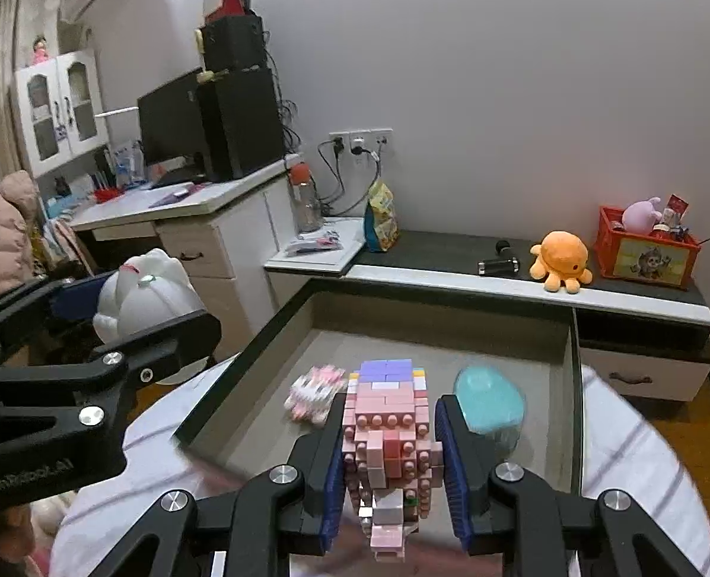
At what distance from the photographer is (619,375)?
885 mm

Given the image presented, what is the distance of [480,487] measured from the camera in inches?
2.63

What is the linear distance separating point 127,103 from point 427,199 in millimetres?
1835

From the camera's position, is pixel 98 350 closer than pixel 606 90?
Yes

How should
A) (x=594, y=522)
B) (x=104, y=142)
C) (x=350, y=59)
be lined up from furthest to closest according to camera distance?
(x=104, y=142)
(x=350, y=59)
(x=594, y=522)

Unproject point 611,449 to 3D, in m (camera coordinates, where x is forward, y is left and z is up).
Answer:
(0.217, -0.201, -0.126)

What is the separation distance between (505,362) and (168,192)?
142.5cm

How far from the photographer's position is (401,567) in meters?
0.185

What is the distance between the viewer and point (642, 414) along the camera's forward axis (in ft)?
2.956

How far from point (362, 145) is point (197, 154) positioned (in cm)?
76.6

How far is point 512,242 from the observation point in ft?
3.859

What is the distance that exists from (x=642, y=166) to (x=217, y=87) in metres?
1.406

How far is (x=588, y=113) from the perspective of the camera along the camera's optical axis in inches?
35.15

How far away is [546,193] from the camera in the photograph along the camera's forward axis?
109.7 centimetres

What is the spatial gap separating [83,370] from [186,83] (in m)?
1.568

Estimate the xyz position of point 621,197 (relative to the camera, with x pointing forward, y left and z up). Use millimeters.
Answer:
(972, -889, 330)

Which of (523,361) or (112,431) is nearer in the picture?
(112,431)

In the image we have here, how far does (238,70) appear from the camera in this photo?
103.6 cm

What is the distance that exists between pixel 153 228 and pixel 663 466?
55.02 inches

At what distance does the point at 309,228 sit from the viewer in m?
1.403

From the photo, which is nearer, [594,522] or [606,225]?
[594,522]

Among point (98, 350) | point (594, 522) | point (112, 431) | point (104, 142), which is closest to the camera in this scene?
point (594, 522)

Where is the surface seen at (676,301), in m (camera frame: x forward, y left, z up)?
(0.776, -0.947, -0.018)
